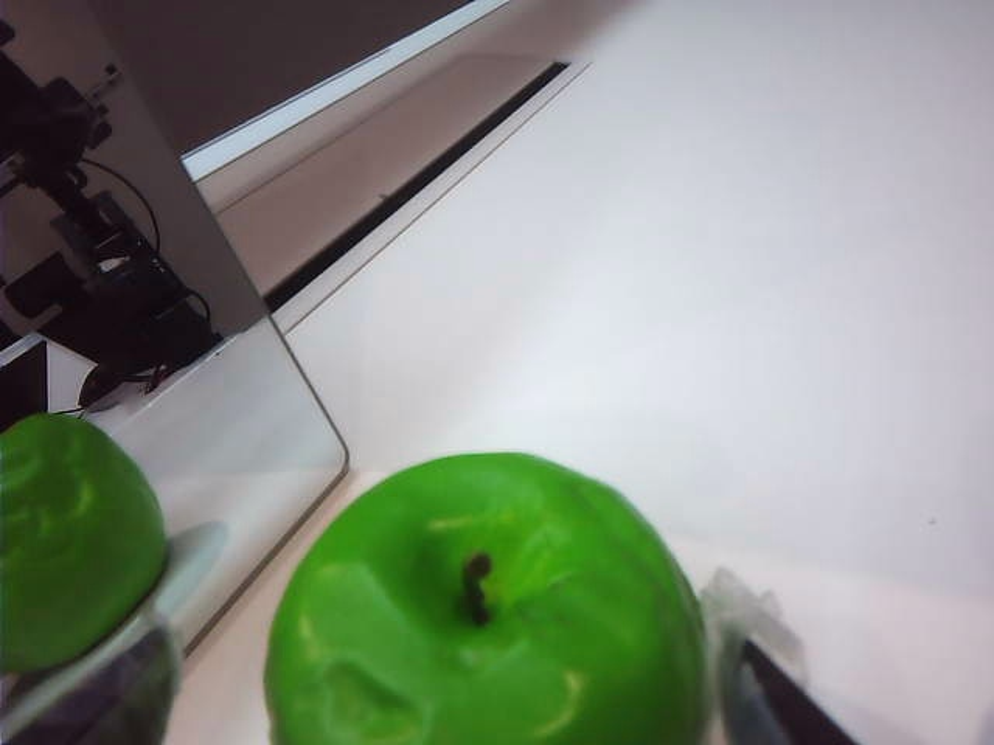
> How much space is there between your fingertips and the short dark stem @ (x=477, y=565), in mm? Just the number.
24
